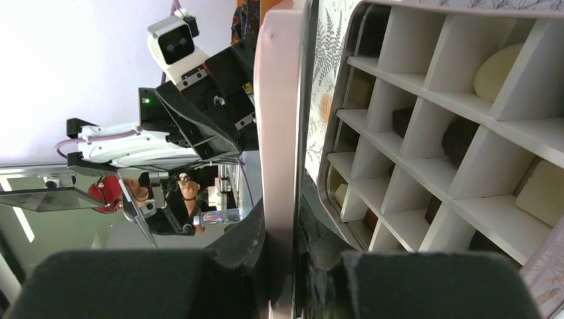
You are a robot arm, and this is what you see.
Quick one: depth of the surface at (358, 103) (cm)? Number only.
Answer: 25.6
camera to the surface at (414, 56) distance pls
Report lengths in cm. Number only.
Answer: 19.4
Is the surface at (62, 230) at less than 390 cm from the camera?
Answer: Yes
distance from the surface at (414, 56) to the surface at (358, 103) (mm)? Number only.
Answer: 69
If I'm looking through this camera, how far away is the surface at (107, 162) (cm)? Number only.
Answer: 59.0
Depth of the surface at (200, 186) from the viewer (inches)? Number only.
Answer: 65.2
